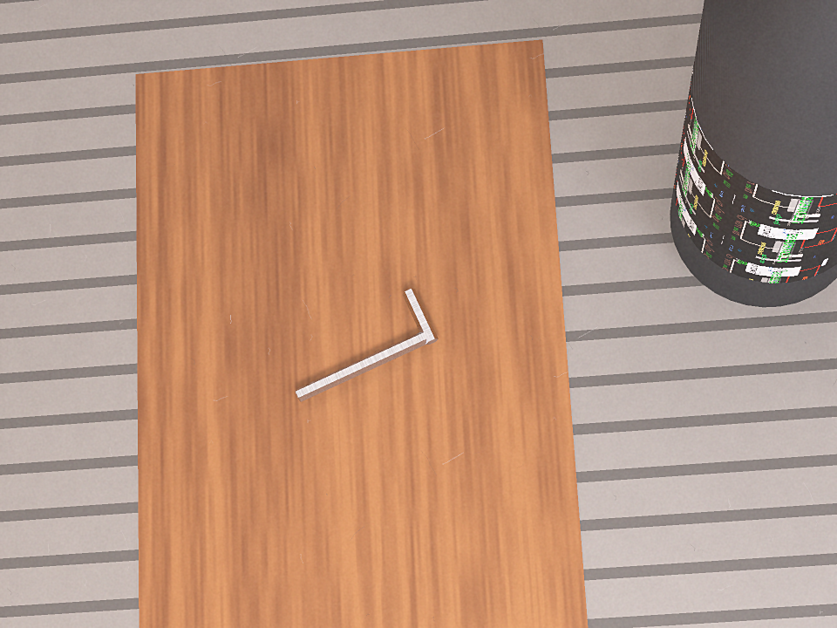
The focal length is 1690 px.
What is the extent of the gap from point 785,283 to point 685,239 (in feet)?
0.162

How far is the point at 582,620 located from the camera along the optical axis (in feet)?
2.460

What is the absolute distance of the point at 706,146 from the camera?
646mm

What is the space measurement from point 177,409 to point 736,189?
29.0cm

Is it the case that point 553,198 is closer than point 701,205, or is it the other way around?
point 701,205

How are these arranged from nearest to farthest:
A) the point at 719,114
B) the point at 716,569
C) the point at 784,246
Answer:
the point at 719,114, the point at 784,246, the point at 716,569

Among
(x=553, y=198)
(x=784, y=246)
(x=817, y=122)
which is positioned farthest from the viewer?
(x=553, y=198)

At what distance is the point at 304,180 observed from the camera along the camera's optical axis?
0.817 meters

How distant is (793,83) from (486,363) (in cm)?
26.9

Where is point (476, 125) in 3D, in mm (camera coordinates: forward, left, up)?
(816, -28, 91)

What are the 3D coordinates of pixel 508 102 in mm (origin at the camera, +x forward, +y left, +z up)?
(818, -44, 102)

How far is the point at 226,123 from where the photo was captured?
82.8cm

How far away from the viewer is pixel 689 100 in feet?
2.163

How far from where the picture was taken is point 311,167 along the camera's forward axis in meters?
0.818

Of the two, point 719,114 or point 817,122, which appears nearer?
point 817,122

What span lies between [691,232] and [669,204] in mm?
57

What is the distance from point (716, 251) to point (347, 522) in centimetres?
20.6

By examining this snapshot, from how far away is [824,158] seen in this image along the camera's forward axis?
59.3 centimetres

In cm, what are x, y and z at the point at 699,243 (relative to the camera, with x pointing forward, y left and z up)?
(74.2, -12.4, 3.1)

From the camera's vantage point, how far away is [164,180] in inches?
32.42

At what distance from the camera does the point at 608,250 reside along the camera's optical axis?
0.795 m

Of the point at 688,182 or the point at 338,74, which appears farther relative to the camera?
the point at 338,74

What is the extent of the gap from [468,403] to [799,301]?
160 millimetres
